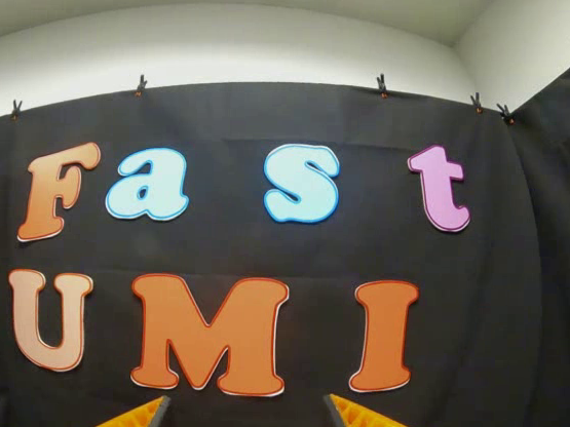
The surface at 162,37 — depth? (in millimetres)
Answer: approx. 1197 mm
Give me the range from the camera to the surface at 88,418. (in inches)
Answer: approx. 23 in
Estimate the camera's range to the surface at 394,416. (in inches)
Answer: approx. 25 in
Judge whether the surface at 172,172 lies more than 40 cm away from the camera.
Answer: yes
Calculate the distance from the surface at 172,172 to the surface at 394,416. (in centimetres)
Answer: approx. 88 cm
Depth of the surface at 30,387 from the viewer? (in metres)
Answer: approx. 0.60 m
